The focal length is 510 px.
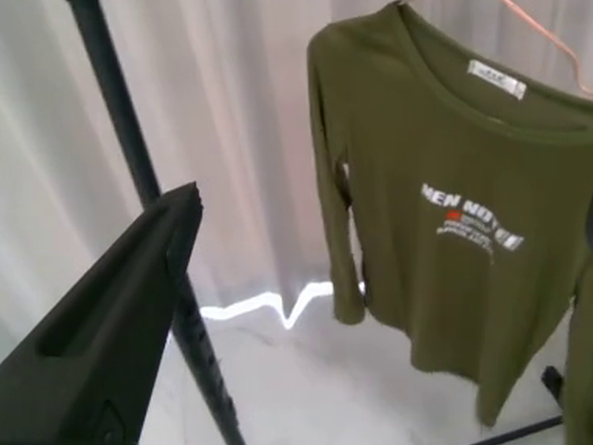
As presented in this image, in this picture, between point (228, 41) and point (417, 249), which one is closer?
point (417, 249)

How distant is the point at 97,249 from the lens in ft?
4.32

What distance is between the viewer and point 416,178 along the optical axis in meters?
0.58

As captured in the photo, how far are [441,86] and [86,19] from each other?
32.1cm

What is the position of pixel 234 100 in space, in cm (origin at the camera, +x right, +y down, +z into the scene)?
(-13.9, -28.4, 119.3)

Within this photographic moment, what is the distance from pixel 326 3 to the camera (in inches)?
42.50

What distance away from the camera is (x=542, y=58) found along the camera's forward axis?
122.8cm

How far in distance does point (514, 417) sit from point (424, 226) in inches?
33.07

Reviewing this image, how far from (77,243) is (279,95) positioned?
613mm

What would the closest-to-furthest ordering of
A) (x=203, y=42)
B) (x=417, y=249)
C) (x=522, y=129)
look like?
(x=522, y=129) → (x=417, y=249) → (x=203, y=42)

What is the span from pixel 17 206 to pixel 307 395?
833 mm

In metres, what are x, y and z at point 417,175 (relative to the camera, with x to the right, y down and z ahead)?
(0.143, -0.055, 0.578)

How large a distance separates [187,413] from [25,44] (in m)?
0.93

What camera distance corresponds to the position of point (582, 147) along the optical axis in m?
0.44

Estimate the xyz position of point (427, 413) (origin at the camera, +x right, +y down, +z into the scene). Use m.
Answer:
(0.328, 0.475, 1.239)

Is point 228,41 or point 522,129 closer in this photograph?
point 522,129

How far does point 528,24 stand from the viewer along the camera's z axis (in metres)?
1.16

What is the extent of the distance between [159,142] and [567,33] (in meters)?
1.04

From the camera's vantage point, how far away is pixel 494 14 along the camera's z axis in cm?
111.2

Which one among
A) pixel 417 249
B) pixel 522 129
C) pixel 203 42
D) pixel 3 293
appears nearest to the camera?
pixel 522 129

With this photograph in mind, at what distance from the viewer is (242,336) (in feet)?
4.96

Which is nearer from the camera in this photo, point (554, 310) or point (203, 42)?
point (554, 310)

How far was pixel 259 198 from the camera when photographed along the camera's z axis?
4.413 feet
